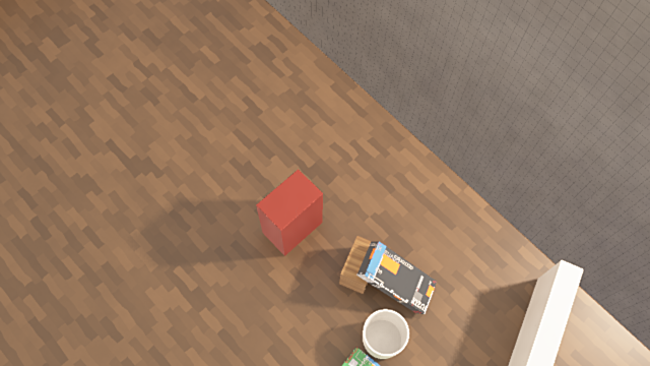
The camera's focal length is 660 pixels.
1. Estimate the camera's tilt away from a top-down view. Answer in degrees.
22
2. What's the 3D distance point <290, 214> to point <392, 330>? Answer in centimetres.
23.9
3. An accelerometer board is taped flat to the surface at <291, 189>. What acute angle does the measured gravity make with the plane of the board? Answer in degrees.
90
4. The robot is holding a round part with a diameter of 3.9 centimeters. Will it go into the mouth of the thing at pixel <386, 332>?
Yes.
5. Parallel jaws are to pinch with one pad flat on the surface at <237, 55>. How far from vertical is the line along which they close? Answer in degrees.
0
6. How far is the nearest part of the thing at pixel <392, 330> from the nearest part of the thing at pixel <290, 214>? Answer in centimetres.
16.1
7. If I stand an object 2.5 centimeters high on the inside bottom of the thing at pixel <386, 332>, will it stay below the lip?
Yes.
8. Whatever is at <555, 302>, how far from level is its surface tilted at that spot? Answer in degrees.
1
